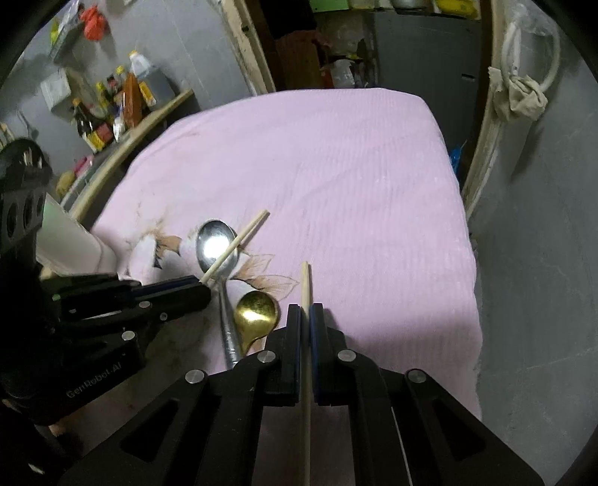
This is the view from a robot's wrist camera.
Next: depth of point column 335, row 108 minus depth of point column 320, row 144. I need it in m.
approx. 0.032 m
From where the camera is, is point column 393, row 291 the more distant one compared to point column 495, row 237? (yes/no)
no
Could you estimate how far point column 145, row 312 is from the camera (m)?
approx. 0.096 m
How far from the camera would you say point column 191, row 81 is (m)?
approx. 0.526 m
